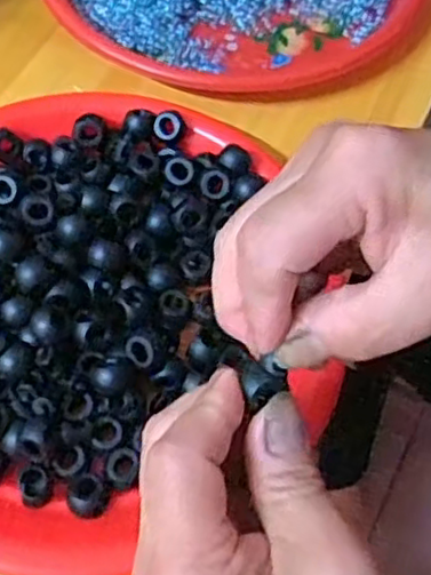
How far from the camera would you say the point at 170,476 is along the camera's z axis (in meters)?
0.217

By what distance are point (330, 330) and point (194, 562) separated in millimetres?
77

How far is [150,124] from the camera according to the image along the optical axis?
371mm

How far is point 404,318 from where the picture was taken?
0.224 m

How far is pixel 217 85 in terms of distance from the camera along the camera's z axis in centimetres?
39.4

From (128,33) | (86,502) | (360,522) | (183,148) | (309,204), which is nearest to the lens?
(309,204)

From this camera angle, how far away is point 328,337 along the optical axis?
23.2 centimetres

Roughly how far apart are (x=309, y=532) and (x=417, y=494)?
513mm

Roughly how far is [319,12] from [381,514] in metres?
0.447

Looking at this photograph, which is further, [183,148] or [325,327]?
[183,148]

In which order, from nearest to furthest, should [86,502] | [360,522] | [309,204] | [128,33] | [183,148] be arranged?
[309,204], [86,502], [183,148], [128,33], [360,522]

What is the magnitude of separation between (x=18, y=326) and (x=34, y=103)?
0.133 m

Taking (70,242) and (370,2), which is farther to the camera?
(370,2)

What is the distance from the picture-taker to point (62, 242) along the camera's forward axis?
0.329m

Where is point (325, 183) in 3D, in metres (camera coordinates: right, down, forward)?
(0.031, -0.030, 0.214)

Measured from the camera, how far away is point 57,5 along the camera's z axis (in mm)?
411

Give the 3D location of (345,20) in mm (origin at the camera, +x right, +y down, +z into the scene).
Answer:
(80, -165, 449)

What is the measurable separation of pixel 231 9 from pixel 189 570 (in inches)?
13.46

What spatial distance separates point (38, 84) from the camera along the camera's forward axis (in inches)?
16.18

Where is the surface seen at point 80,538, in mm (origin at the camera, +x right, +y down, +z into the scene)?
(-53, 98, 294)

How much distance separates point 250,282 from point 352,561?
8.2cm

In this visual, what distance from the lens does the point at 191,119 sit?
1.257ft
